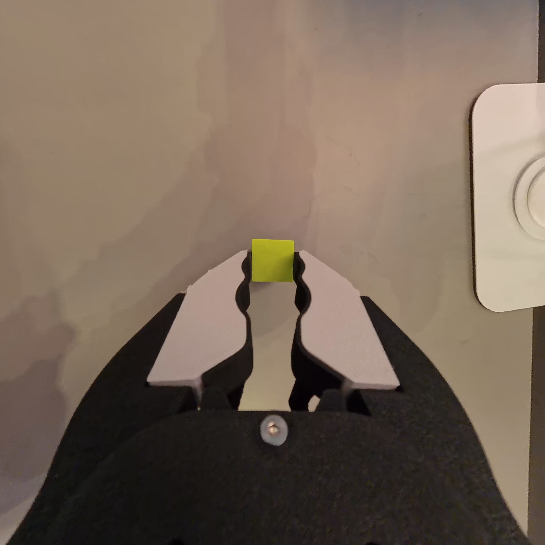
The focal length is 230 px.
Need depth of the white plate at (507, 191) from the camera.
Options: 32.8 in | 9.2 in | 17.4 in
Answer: 9.2 in
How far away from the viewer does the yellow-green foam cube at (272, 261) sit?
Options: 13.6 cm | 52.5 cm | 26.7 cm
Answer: 13.6 cm
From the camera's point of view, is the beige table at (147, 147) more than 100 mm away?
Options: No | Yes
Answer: Yes
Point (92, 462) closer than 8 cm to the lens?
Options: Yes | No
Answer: Yes
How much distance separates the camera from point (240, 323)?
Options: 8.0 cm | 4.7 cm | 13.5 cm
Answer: 8.0 cm
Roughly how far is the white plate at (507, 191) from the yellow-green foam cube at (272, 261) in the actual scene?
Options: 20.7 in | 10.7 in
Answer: 10.7 in
